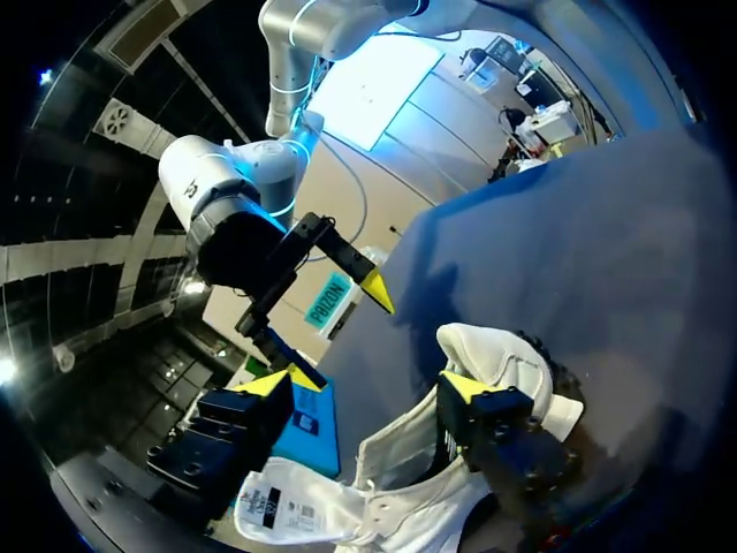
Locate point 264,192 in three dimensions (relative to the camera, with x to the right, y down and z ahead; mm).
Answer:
(-147, -127, 311)

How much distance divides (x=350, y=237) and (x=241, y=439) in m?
2.122

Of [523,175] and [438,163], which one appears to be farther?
[438,163]

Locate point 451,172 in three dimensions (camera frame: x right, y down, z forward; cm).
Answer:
(83.0, -106.8, 210.0)

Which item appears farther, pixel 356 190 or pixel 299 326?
pixel 299 326

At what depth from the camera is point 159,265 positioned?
392.6cm

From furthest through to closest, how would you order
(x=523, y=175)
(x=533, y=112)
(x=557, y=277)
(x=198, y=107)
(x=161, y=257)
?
(x=161, y=257)
(x=198, y=107)
(x=533, y=112)
(x=523, y=175)
(x=557, y=277)

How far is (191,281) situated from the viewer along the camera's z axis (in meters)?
4.370

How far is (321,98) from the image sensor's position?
4.894 ft

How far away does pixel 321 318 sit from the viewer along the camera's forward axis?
68.79 inches

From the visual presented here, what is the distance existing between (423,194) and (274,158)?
6.595ft

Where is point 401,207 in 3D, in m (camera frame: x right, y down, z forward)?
(0.309, -0.662, 2.096)

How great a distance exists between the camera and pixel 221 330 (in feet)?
7.516

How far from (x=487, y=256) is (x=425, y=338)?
0.167m

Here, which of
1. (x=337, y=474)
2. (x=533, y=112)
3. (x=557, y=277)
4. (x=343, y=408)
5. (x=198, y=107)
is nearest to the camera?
(x=557, y=277)

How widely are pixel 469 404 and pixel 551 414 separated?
103 millimetres

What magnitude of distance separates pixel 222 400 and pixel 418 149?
240.9 cm

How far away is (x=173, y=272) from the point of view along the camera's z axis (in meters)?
4.175

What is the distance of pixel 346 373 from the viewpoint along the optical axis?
0.608 m

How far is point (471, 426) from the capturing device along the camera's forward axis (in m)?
0.067

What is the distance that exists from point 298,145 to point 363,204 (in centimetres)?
159.9

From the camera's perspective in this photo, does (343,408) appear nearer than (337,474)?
No

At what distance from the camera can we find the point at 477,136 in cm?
205.3
